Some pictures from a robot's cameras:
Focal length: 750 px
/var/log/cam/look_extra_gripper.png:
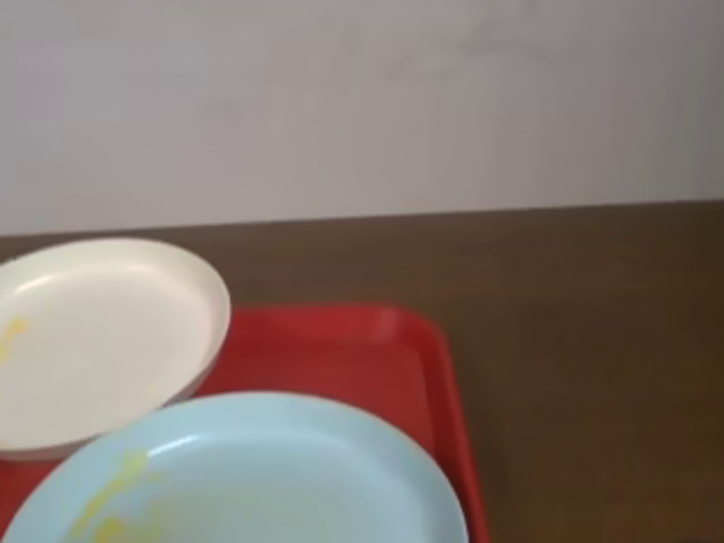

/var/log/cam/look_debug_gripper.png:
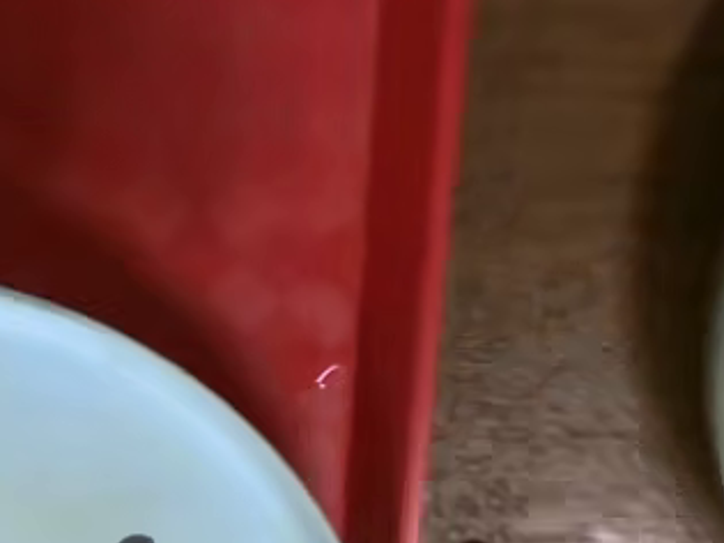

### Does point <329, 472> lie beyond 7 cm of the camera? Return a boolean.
True

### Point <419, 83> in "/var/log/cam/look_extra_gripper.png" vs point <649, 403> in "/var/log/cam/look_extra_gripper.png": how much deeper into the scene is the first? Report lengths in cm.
19.2 cm.

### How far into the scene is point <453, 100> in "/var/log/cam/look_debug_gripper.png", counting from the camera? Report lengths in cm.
16.1 cm.

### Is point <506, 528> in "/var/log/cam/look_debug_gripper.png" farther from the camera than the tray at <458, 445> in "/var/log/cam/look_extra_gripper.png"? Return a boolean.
False

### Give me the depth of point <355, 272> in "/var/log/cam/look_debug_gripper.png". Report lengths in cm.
16.7 cm.

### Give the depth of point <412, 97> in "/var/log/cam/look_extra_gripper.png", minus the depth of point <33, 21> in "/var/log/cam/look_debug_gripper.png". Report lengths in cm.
44.0 cm.

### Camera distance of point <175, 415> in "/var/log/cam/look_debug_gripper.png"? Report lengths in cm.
16.4 cm.

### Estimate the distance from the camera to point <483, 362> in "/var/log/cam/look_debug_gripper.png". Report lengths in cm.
17.5 cm.

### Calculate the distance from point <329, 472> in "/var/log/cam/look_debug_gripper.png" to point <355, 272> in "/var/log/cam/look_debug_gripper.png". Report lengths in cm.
4.7 cm.

